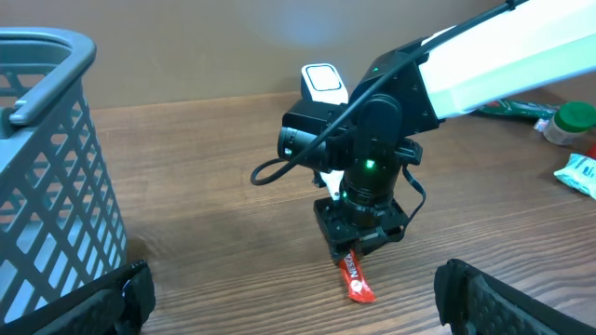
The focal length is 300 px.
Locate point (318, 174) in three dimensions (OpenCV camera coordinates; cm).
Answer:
(2.6, 0.8, 43.0)

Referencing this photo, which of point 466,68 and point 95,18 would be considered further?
point 95,18

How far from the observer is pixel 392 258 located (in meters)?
0.436

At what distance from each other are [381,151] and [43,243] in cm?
26.7

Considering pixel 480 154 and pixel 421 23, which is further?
pixel 421 23

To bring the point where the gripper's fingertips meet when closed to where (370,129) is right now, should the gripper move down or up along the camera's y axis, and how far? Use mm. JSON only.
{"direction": "up", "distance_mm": 67}

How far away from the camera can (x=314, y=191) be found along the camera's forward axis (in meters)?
0.531

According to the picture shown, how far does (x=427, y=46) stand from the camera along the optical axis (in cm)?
22.5

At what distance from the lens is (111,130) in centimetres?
63.0

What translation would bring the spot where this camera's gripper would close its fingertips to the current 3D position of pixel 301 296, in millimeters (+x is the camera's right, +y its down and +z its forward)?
(3, 130, 291)

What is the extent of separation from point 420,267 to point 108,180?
416 millimetres

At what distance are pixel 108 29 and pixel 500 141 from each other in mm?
871

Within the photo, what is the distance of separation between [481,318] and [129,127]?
2.319ft

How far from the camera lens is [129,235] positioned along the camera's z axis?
1.441ft

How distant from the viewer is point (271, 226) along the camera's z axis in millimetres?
467

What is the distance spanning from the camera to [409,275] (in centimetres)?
41.5

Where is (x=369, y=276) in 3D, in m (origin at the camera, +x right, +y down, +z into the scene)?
(0.095, 0.148, 0.412)

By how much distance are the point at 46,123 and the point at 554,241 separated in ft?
2.135

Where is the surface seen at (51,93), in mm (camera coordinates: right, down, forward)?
(-164, -50, 197)

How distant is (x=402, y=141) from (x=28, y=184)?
0.289 m

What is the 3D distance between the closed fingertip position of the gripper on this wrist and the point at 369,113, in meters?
0.182

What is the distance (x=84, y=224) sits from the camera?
0.268m

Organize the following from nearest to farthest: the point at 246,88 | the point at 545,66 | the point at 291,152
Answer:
1. the point at 545,66
2. the point at 291,152
3. the point at 246,88

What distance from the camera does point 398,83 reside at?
23.4 cm

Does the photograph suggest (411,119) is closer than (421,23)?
Yes

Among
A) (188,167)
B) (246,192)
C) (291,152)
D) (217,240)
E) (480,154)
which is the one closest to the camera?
(291,152)

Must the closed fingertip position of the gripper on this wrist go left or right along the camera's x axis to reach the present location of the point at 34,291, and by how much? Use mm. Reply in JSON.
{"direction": "left", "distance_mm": 173}
